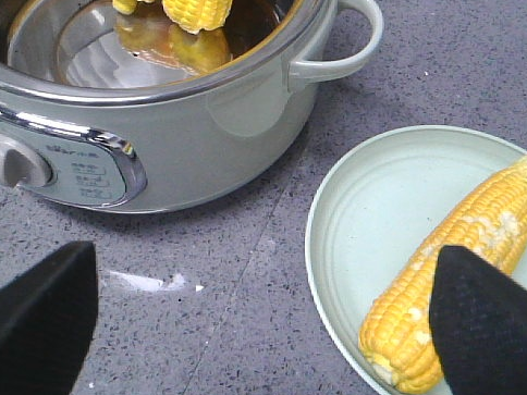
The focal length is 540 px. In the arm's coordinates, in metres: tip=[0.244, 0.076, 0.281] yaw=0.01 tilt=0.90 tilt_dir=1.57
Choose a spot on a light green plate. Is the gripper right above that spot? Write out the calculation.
Light green plate: pixel (387, 193)
Where the gripper would land: (255, 394)
Error right in the picture ≈ 0.089 m
Error up in the picture ≈ 0.128 m
Picture right, in the arm's axes = (cos(yaw), sin(yaw)) = (cos(0.01), sin(0.01)) = (1.000, 0.010)
Picture up, in the arm's axes = (-sin(yaw), cos(yaw)) = (-0.010, 1.000)
Move = error right · picture right + error up · picture up = 0.089 · (1.000, 0.010) + 0.128 · (-0.010, 1.000) = (0.088, 0.129) m
New position = tip + move = (0.244, 0.076) + (0.088, 0.129) = (0.332, 0.205) m
Distance to move = √(0.088² + 0.129²) = 0.156 m
Lined up (within 0.02 m)? 0.156 ≥ 0.02, so no
